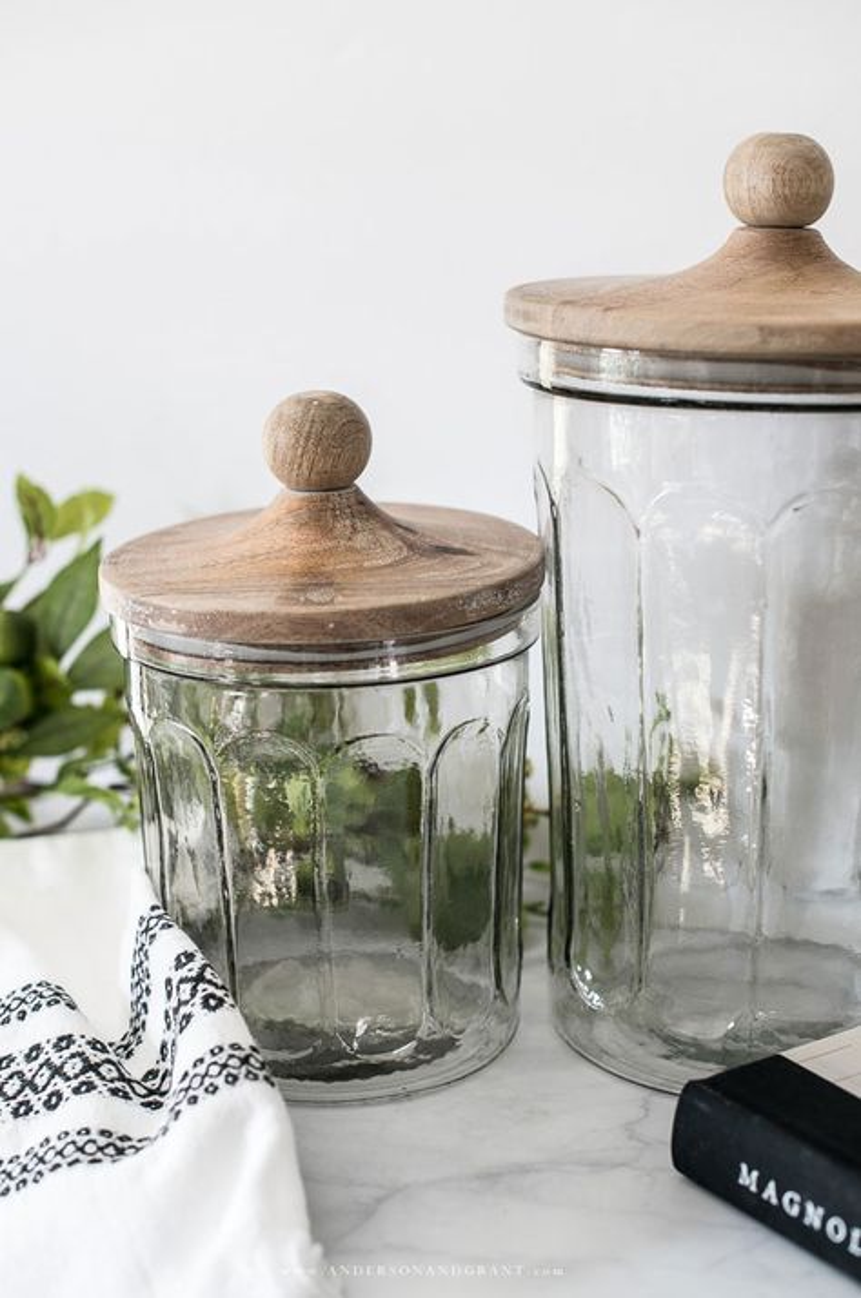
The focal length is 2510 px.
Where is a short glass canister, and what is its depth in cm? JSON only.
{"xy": [336, 763], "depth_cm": 82.1}
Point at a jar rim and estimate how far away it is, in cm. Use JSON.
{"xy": [333, 658], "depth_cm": 77.9}
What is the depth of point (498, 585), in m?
0.795
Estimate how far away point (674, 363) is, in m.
0.777
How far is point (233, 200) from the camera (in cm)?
112.1
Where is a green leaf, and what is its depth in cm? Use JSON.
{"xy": [68, 603], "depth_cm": 109.3}
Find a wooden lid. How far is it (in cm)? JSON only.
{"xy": [324, 556], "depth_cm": 80.1}
